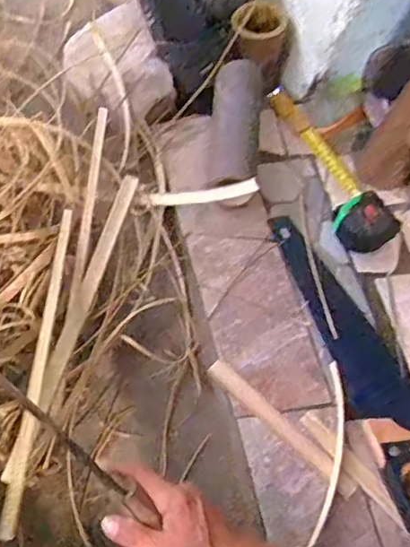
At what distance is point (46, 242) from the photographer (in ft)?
2.49

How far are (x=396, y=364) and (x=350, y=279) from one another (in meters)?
0.13

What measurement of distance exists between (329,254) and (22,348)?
451 millimetres

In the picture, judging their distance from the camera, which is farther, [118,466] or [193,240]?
[193,240]

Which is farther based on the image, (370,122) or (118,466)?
(370,122)

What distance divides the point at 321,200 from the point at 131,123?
1.016 ft

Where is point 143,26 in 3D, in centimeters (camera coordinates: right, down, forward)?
(-10.8, -38.6, 93.6)

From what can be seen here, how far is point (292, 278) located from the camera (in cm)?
80.4

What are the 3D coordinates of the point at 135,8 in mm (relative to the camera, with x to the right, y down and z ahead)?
(-122, -419, 949)

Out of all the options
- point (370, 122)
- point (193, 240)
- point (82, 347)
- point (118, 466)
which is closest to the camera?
point (118, 466)

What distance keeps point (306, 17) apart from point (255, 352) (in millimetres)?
519

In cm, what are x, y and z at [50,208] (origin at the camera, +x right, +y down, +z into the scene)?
(-22.8, -9.2, 79.4)

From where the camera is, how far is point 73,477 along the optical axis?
0.62m

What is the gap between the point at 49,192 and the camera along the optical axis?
801 millimetres

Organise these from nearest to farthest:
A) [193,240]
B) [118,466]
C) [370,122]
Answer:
1. [118,466]
2. [193,240]
3. [370,122]

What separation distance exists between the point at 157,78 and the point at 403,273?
0.47m

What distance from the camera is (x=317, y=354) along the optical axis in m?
0.75

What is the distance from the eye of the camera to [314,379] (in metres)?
0.73

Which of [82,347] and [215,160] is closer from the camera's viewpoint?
[82,347]

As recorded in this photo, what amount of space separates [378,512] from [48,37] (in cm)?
92.8

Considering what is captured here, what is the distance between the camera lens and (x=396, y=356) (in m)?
0.77

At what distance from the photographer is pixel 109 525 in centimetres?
46.1

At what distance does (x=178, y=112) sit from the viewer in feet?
3.05
